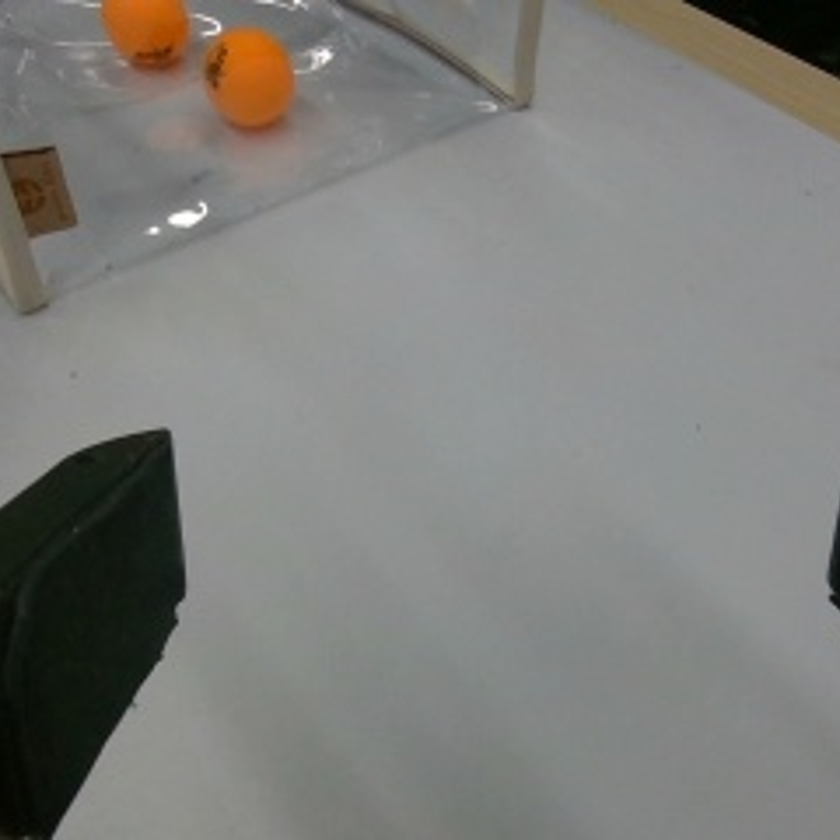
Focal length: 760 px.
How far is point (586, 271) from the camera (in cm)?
30.2
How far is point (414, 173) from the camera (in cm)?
33.6
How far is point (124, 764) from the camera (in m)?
0.184
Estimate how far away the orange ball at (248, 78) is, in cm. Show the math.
Real size ≈ 3.8 cm
Endpoints: (204, 78), (292, 78)
Size in pixels = 292 - 204 = 88 px
Depth = focal length × real size / size in pixels = 760 × 3.8 / 88 = 32.8 cm
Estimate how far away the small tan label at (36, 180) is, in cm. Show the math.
Real size ≈ 2.7 cm
Endpoints: (28, 152), (52, 228)
Size in pixels = √((52 - 28)² + (228 - 152)²) = 80 px
Depth = focal length × real size / size in pixels = 760 × 2.7 / 80 = 25.6 cm
